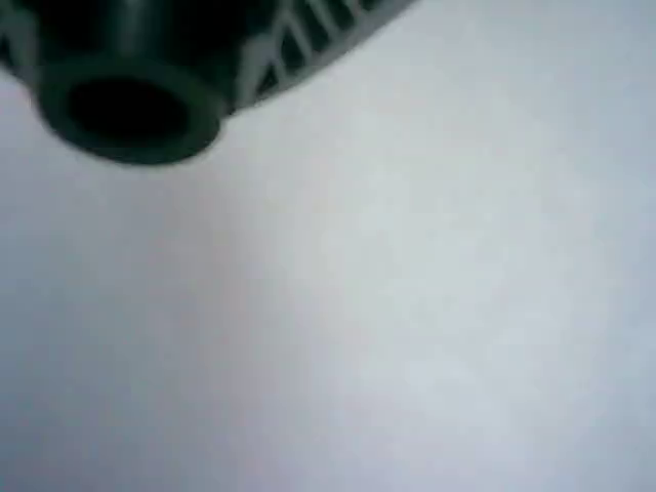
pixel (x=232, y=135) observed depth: 0.153 m
